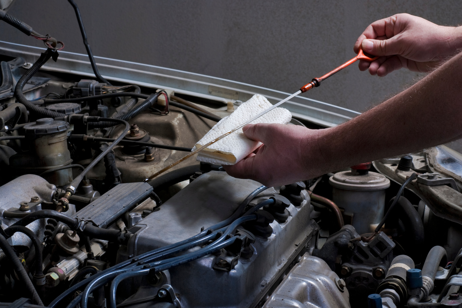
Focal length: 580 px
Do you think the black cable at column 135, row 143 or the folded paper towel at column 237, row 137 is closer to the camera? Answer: folded paper towel
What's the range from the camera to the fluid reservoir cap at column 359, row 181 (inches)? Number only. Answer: 36.9
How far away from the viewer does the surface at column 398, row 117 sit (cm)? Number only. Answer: 67.7
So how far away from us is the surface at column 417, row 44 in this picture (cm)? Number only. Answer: 91.2
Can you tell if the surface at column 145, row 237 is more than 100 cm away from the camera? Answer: no
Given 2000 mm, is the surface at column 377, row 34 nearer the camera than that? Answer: yes
